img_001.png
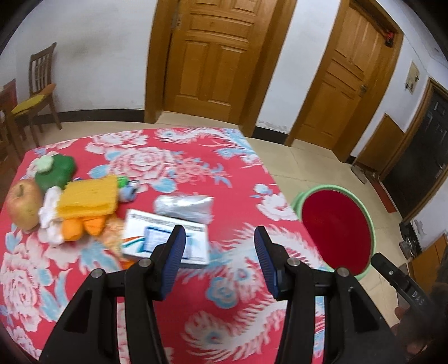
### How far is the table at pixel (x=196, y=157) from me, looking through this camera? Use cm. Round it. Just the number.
31

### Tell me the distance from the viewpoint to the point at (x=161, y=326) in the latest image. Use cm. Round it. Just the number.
12

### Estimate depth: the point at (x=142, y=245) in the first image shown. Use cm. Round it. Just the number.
14

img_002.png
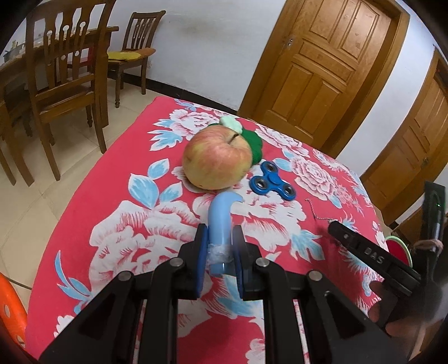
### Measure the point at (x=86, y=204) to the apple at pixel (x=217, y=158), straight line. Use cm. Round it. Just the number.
14

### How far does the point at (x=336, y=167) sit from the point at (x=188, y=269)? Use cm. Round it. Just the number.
44

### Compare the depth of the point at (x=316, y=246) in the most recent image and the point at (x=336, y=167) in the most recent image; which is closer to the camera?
point at (x=316, y=246) in the most recent image

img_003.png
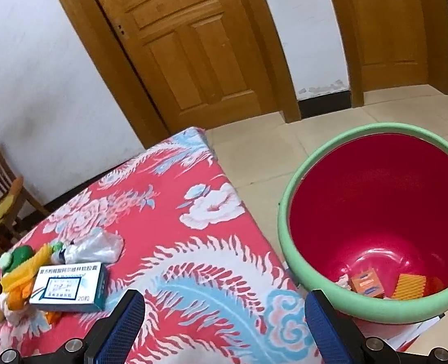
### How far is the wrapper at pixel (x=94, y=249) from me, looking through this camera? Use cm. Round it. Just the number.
24

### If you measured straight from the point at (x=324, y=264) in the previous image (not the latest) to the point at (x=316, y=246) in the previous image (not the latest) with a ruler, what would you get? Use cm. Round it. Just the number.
3

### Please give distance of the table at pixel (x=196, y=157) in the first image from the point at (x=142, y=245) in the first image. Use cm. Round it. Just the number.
20

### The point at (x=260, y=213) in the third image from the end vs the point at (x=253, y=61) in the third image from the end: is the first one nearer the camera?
Yes.

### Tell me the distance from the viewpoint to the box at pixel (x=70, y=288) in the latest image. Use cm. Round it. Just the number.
20

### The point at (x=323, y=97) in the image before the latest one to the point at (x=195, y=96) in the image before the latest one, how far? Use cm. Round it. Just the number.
120

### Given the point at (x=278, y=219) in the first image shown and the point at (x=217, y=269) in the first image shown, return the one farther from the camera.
point at (x=278, y=219) in the first image shown

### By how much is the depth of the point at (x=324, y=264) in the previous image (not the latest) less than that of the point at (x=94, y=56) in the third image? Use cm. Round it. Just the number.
100

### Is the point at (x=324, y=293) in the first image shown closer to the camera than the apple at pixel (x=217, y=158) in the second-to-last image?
Yes.

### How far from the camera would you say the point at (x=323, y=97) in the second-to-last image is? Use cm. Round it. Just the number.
122

